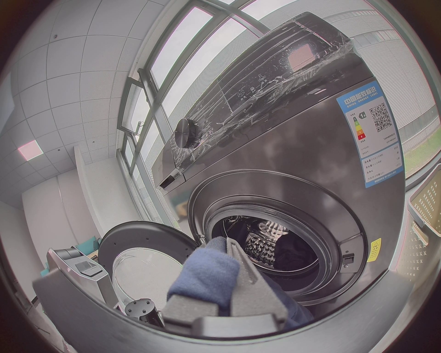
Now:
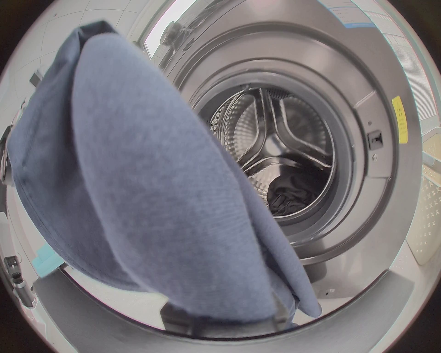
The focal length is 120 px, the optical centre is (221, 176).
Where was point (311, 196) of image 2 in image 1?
[308, 254]
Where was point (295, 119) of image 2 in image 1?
hidden
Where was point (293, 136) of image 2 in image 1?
hidden
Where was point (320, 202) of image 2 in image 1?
[311, 269]
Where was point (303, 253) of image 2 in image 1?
[296, 299]
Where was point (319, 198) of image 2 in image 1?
[311, 264]
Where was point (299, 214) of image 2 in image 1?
[296, 273]
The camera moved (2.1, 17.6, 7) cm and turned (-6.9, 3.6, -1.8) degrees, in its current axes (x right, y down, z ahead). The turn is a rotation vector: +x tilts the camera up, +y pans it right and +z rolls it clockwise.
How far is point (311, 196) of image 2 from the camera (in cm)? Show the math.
Same point in image 1: (308, 254)
Lens distortion: too large to triangulate
Estimated depth ≈ 27.3 cm
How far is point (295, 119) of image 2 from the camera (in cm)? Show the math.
Same point in image 1: hidden, so can't triangulate
Estimated depth ≈ 36.4 cm
